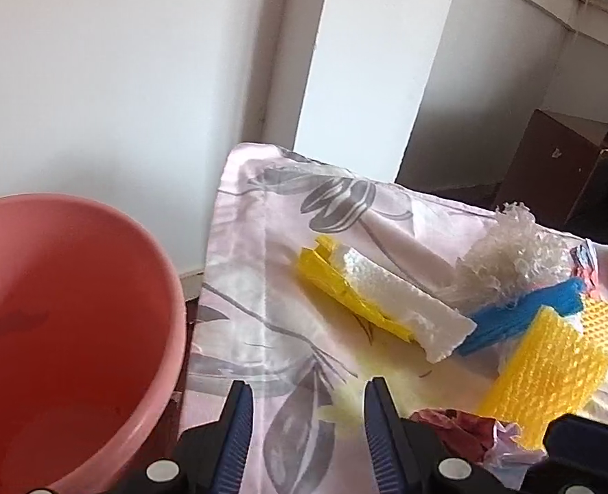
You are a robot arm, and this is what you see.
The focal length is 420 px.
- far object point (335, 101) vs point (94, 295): Point (335, 101)
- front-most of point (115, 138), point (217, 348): Point (217, 348)
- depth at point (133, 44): 20.9 in
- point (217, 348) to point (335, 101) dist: 21.2 in
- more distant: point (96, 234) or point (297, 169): Point (297, 169)
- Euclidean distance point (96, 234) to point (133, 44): 16.2 in
